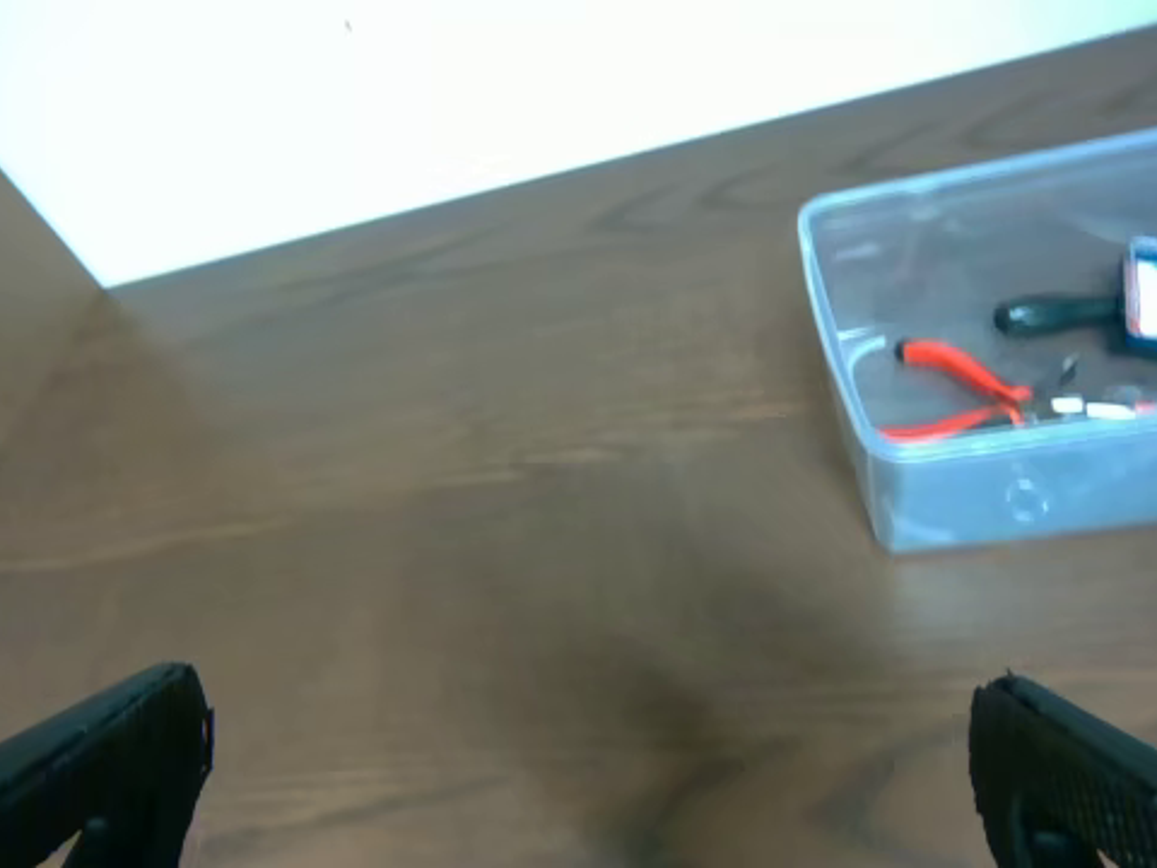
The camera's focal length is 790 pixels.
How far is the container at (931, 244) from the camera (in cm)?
41.0
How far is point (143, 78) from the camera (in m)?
0.64
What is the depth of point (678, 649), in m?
0.39
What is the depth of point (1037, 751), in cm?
8.1
